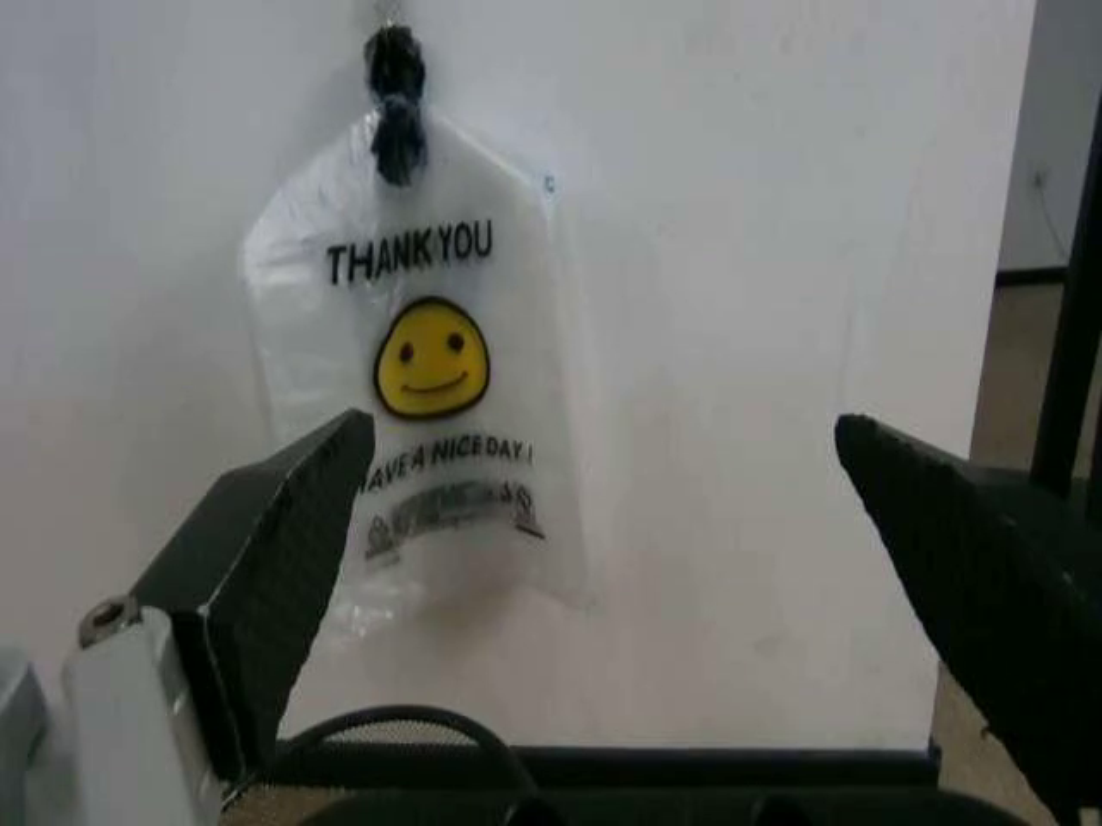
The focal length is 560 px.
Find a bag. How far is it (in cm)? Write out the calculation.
Pixel: (424, 396)
Endpoints: (267, 388), (558, 344)
Size in the image = √((558 - 267)² + (388 - 344)²) = 294 px
True size ≈ 26.1 cm
Distance = focal length · true size / size in the image = 560 · 26.1 / 294 = 49.7 cm
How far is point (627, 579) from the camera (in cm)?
59.4
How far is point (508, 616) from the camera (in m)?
0.621
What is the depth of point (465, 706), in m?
0.657
